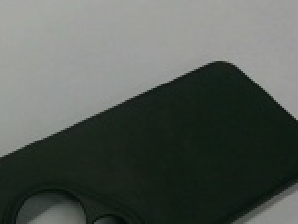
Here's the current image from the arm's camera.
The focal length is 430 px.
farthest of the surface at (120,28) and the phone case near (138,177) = the surface at (120,28)
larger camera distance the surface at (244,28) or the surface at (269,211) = the surface at (244,28)
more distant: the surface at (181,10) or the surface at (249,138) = the surface at (181,10)
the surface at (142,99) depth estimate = 22 centimeters
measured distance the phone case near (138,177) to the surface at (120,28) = 11 centimeters
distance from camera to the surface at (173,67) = 25 centimeters
